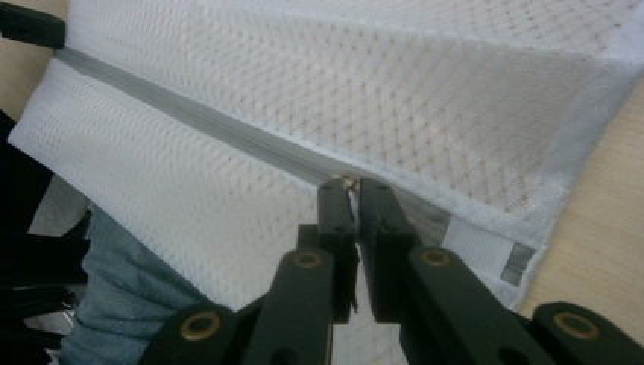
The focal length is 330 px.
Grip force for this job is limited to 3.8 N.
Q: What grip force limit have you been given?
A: The grip force limit is 3.8 N.
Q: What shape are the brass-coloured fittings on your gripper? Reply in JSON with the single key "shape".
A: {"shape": "round"}
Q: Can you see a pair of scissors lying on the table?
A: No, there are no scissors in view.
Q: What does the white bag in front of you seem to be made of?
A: Mesh fabric
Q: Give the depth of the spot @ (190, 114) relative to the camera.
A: 0.216 meters.
